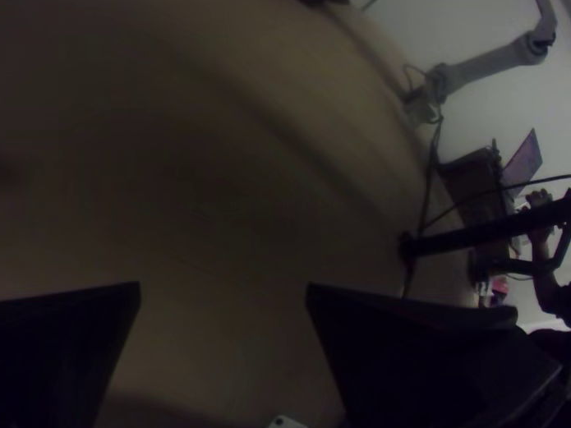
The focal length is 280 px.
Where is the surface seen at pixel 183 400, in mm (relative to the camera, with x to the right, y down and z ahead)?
(-79, 162, 195)

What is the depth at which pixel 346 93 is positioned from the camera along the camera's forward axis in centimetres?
43.7

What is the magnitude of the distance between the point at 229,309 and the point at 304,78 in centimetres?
33.1

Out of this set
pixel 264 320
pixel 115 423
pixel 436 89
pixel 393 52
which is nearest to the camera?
pixel 115 423

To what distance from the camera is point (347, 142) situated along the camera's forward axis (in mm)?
395

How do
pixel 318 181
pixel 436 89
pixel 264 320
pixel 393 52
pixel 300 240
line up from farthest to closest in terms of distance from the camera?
pixel 393 52, pixel 436 89, pixel 318 181, pixel 300 240, pixel 264 320

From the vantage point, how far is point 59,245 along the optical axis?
0.170m

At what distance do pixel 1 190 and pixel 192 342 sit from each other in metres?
0.217

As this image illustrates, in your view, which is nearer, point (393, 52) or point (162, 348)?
point (162, 348)

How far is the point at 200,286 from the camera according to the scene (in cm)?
23.1

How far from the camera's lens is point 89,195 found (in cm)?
19.4

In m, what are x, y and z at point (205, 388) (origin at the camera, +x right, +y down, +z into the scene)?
(-0.063, 0.154, 0.209)

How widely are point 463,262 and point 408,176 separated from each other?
0.928 feet

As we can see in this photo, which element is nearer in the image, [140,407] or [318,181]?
[140,407]

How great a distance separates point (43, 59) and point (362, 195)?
431 mm

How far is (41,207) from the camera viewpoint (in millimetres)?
167

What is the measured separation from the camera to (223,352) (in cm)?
22.6

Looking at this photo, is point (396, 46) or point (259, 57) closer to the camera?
point (259, 57)

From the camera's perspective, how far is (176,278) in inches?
8.68

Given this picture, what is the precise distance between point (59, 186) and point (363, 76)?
1.733ft

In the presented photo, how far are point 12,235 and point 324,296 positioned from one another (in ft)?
0.767

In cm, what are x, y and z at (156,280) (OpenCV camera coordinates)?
(-10.4, 5.5, 21.1)

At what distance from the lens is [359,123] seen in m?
0.431
